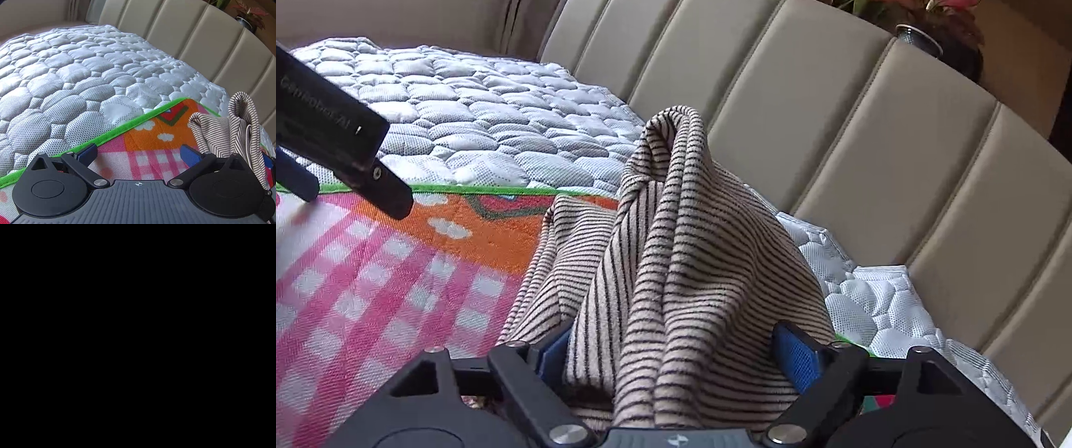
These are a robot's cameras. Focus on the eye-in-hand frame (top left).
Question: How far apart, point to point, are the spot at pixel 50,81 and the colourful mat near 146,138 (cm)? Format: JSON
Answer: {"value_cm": 20.0}

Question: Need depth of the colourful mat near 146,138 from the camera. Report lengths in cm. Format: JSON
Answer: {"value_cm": 18.7}

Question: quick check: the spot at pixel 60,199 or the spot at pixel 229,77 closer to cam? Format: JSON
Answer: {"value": "spot at pixel 60,199"}

